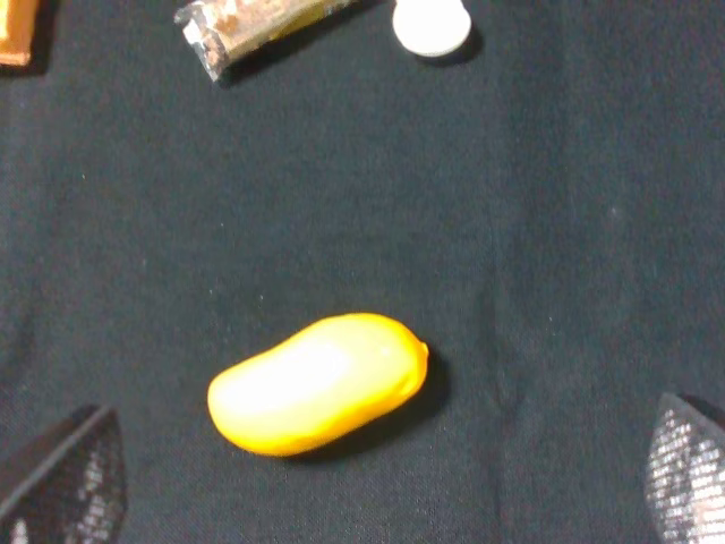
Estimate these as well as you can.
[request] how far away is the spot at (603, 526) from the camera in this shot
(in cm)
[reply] Approx. 38.5 cm.
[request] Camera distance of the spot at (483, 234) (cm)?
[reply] Approx. 42.9 cm.
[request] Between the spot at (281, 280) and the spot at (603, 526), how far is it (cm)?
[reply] Approx. 23.4 cm.
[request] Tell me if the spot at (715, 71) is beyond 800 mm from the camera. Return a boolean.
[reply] False
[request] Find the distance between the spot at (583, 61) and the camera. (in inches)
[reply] Approx. 17.9 in.
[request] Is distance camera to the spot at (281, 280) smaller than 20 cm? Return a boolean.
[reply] False
